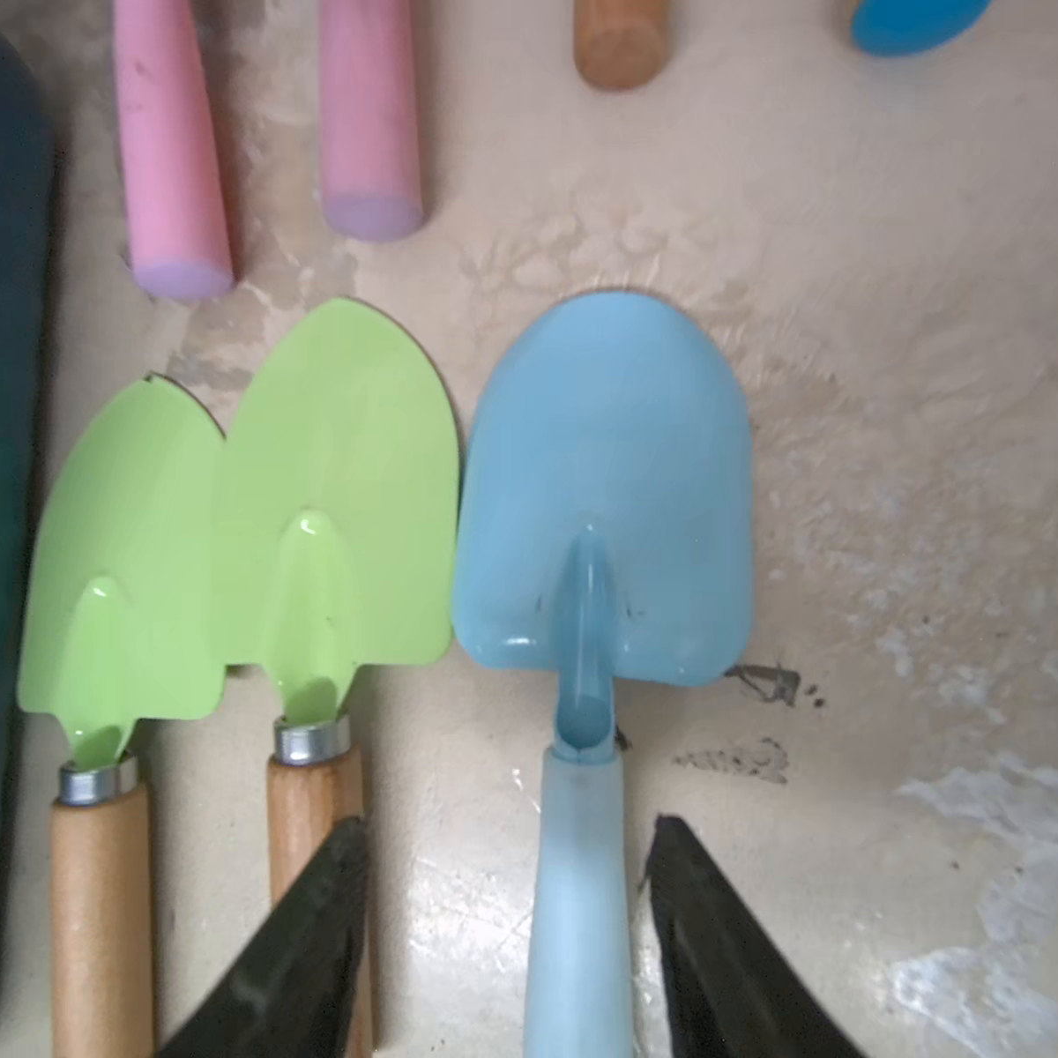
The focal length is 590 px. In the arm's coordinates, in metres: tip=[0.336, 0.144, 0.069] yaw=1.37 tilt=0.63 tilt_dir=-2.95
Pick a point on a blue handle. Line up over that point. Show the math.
Blue handle: pixel (577, 915)
Spot straight below the gripper: (554, 799)
Gap right in the picture ≈ 0.005 m
Gap up in the picture ≈ -0.023 m
Picture right, in the arm's axes = (cos(yaw), sin(yaw)) = (cos(1.37), sin(1.37)) = (0.199, 0.980)
Picture up, in the arm's axes = (-sin(yaw), cos(yaw)) = (-0.980, 0.199)
Move = gap right * picture right + gap up * picture up = 0.005 * (0.199, 0.980) + (-0.023) * (-0.980, 0.199) = (0.024, 0.000) m
Target = tip + move = (0.336, 0.144) + (0.024, 0.000) = (0.360, 0.144) m
Distance to move = sqrt(0.024^2 + 0.000^2) = 0.024 m
Lined up to begin with (within 0.02 m)? 0.024 >= 0.02, so no
